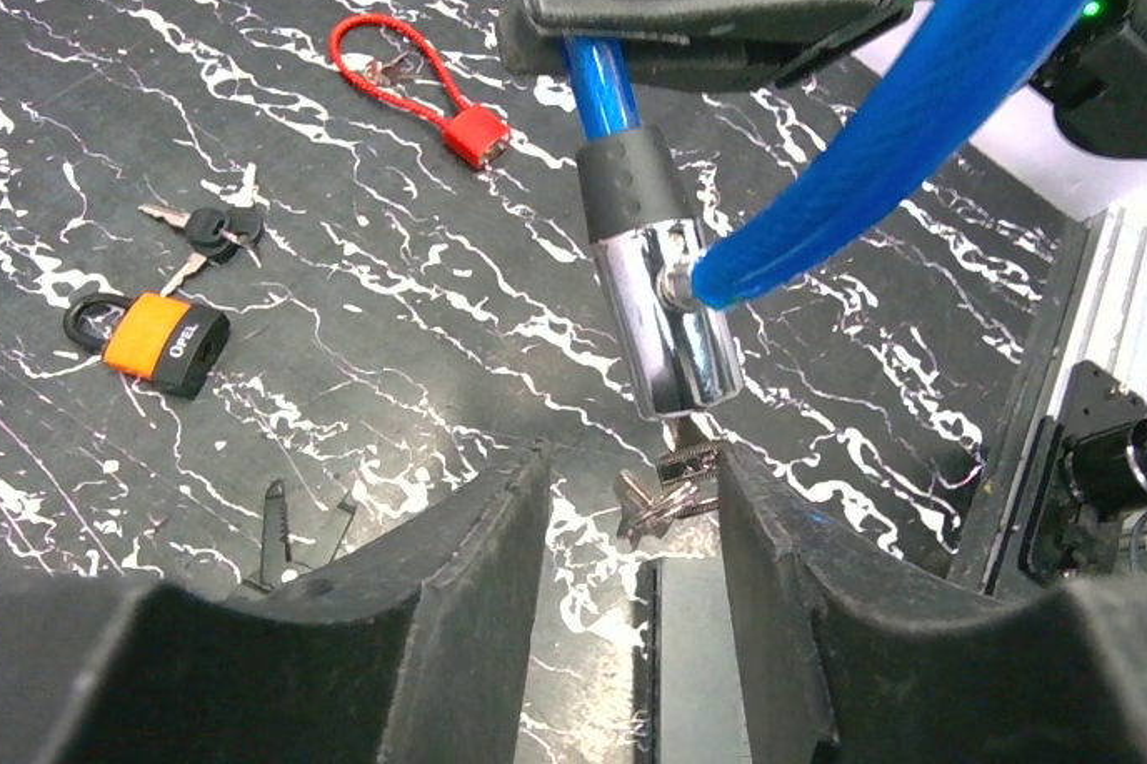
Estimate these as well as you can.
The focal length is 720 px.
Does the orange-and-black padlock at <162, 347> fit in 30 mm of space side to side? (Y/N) N
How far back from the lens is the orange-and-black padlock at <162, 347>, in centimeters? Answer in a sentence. The estimated depth of the orange-and-black padlock at <162, 347> from the camera is 36.1 cm.
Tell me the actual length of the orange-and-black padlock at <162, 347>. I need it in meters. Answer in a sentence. Tip to tip, the orange-and-black padlock at <162, 347> measures about 0.075 m.
